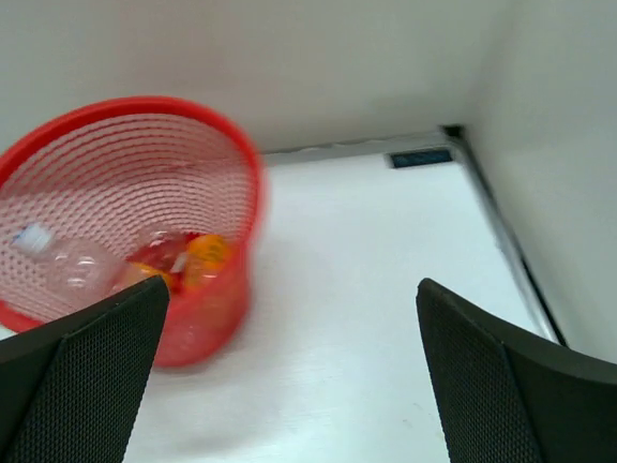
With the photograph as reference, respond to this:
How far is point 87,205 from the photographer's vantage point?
1.552ft

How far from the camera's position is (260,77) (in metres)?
0.571

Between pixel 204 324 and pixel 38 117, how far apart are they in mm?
384

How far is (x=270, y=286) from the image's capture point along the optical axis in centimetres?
55.8

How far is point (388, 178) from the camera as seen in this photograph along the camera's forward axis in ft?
2.168

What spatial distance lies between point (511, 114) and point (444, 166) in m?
0.126

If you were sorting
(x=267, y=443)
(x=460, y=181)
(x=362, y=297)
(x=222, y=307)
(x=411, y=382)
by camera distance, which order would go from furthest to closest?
(x=460, y=181) > (x=362, y=297) > (x=411, y=382) > (x=267, y=443) > (x=222, y=307)

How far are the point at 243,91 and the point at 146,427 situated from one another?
1.444 ft

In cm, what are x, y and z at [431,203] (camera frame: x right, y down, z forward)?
(18.5, -4.3, 63.2)

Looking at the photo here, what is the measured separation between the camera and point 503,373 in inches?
3.22

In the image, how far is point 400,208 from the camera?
0.628m

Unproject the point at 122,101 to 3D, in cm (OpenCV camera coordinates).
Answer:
(-18.7, -13.1, 42.3)

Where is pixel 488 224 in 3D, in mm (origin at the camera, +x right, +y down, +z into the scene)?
(263, -10, 609)

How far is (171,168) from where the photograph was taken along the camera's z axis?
49.2 cm

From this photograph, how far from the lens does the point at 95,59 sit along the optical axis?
0.507 m

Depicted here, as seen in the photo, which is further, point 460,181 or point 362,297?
point 460,181

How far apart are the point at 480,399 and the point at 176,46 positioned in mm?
534

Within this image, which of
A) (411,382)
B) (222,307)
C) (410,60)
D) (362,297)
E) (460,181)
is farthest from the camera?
(460,181)

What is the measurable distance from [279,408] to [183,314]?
0.687ft

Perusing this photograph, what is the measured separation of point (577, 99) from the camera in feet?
1.510

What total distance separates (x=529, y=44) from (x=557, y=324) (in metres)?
0.356

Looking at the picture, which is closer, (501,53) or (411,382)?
(411,382)

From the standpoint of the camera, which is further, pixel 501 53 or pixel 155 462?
pixel 501 53
